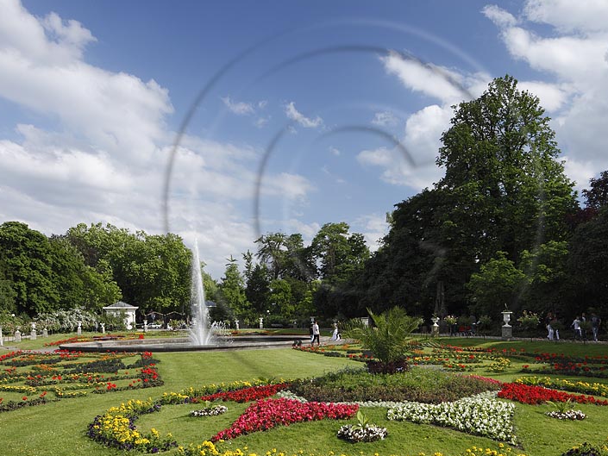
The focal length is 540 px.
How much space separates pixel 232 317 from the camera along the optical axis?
208 feet

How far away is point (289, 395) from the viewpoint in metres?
12.8

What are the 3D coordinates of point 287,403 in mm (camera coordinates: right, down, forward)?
(-320, 3700, 11691)

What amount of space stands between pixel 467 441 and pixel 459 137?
38.2 metres

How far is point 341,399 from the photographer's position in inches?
460

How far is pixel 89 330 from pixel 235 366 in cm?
4284

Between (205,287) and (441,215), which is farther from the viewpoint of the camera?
(205,287)

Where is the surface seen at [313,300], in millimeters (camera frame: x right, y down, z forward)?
(1134, 7865, 59720)

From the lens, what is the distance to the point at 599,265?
3072 cm

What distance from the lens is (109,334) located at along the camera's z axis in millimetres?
48773

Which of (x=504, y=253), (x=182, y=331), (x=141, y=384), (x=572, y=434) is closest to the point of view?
(x=572, y=434)

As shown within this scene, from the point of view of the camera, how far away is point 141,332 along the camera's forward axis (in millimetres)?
54555

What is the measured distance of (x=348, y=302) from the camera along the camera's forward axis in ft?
184

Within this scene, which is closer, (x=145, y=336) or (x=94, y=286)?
(x=145, y=336)

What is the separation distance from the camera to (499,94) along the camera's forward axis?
151ft

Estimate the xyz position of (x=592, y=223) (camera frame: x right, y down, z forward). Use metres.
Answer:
(17.58, -0.25, 31.64)

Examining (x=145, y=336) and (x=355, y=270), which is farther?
(x=355, y=270)

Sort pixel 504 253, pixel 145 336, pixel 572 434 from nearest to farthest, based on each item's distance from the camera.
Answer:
1. pixel 572 434
2. pixel 504 253
3. pixel 145 336

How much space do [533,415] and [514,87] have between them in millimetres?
41910

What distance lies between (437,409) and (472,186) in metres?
34.0

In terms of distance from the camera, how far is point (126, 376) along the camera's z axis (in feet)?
65.6

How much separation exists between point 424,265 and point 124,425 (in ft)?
131

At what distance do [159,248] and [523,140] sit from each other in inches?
1999
